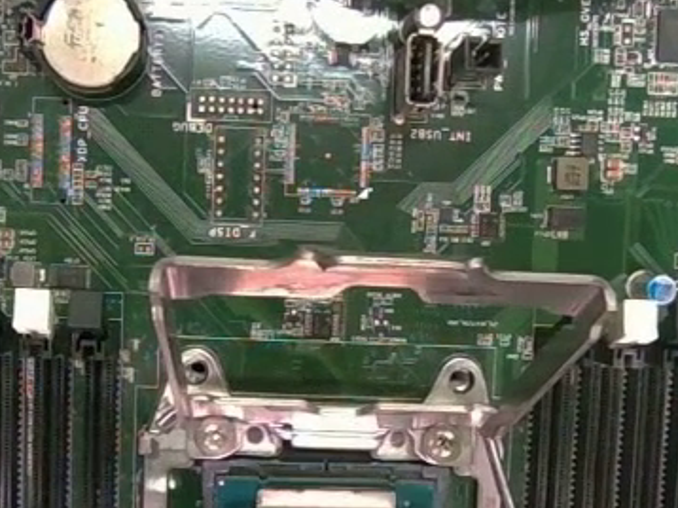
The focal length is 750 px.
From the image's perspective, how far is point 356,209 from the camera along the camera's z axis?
16.1 centimetres

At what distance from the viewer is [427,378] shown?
0.530 ft

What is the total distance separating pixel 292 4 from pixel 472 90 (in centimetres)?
4.2

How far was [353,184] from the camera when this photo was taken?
0.528ft

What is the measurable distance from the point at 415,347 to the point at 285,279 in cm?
3.2

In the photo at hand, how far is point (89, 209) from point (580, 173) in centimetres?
10.4

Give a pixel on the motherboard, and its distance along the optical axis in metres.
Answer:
(254, 38), 0.160 metres

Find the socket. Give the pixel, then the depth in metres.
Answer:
(328, 414), 0.153 metres

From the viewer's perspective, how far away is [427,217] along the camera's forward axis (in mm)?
163

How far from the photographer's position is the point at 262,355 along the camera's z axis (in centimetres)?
15.8

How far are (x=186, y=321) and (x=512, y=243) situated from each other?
7.2 cm

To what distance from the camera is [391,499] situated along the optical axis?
154 millimetres

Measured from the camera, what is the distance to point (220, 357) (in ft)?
0.515

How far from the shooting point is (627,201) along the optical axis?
6.58 inches

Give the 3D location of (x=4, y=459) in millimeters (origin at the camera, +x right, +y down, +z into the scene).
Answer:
(-70, 43, 150)

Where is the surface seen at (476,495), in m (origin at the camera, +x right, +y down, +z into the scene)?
(0.030, 0.052, 0.161)
